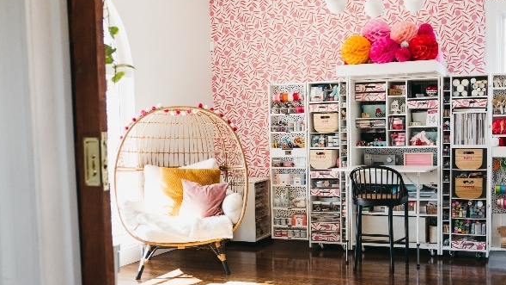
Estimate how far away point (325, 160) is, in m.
5.62
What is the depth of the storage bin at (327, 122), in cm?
555.9
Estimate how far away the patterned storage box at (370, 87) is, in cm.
545.9
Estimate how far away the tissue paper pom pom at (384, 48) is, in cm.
522.3
